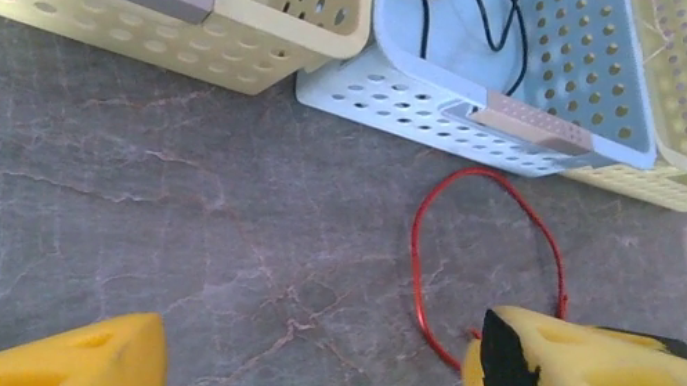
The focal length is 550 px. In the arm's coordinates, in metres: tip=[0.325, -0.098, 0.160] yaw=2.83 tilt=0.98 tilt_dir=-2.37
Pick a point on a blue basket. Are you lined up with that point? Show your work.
Blue basket: pixel (433, 100)
Spot straight below the gripper: (104, 343)
Offset right in the picture ≈ 0.118 m
Offset up in the picture ≈ 0.106 m
Picture right, in the arm's axes = (cos(yaw), sin(yaw)) = (cos(2.83), sin(2.83)) = (-0.952, 0.307)
Picture up, in the arm's axes = (-sin(yaw), cos(yaw)) = (-0.307, -0.952)
Move = offset right × picture right + offset up × picture up = 0.118 × (-0.952, 0.307) + 0.106 × (-0.307, -0.952) = (-0.145, -0.065) m
Target = tip + move = (0.325, -0.098) + (-0.145, -0.065) = (0.180, -0.163) m
Length of the move = √((-0.145)² + (-0.065)²) = 0.159 m
Lined up (within 0.02 m)? 0.159 ≥ 0.02, so no
